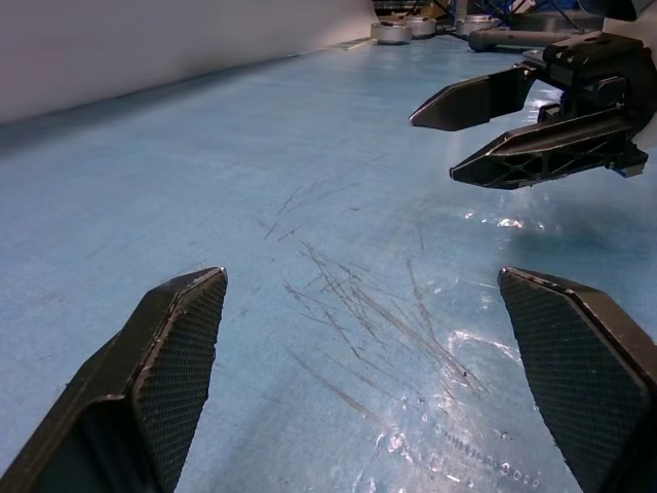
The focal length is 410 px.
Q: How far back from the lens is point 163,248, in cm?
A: Approx. 23.9cm
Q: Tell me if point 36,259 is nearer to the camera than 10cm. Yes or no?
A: No
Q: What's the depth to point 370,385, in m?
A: Approx. 0.152m
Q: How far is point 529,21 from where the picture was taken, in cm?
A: Approx. 96.0cm
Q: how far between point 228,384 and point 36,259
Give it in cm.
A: Approx. 16.0cm
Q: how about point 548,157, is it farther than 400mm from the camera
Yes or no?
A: No
